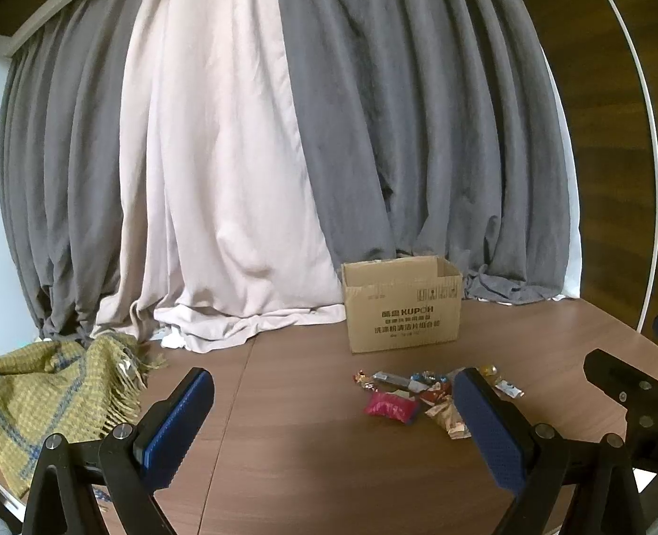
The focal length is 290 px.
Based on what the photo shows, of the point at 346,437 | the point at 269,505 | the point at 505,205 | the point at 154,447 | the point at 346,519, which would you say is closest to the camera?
the point at 154,447

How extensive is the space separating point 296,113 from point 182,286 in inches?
19.18

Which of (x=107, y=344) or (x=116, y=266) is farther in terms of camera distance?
(x=116, y=266)

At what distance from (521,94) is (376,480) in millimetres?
871

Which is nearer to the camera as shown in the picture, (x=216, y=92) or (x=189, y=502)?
(x=189, y=502)

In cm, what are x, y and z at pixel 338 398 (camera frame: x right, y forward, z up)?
(1.5, 44.8, -21.7)

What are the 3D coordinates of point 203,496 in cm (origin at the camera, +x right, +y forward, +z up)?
(-16.7, 26.6, -29.4)

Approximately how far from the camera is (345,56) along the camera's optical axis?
0.50 meters

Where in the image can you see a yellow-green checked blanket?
(29, 392)

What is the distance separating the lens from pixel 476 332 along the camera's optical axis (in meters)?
0.57

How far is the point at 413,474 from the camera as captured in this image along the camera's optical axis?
0.28 meters

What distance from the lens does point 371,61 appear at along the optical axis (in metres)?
0.52

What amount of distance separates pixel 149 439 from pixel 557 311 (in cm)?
83.3

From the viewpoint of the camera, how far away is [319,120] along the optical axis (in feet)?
1.95

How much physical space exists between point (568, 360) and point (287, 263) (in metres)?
0.64

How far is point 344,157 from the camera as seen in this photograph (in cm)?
60.6

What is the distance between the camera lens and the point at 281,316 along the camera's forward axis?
74.5 centimetres

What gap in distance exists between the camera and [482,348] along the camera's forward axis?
20.25 inches
